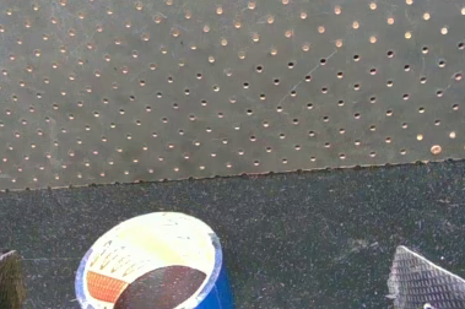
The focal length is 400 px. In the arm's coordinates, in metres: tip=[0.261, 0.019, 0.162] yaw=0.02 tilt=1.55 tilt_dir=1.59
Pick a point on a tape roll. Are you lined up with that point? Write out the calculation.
Tape roll: pixel (153, 280)
Going straight down, the gripper lands: below the picture
Gap right in the picture ≈ -0.067 m
Gap up in the picture ≈ 0.127 m
Picture right, in the arm's axes = (cos(yaw), sin(yaw)) = (cos(0.02), sin(0.02)) = (1.000, 0.020)
Picture up, in the arm's axes = (-sin(yaw), cos(yaw)) = (-0.020, 1.000)
Move = gap right × picture right + gap up × picture up = -0.067 × (1.000, 0.020) + 0.127 × (-0.020, 1.000) = (-0.070, 0.126) m
Goal = tip + move = (0.261, 0.019) + (-0.070, 0.126) = (0.191, 0.145) m
Length of the move = √((-0.070)² + 0.126²) = 0.144 m
Lined up (within 0.02 m)? 0.144 ≥ 0.02, so no
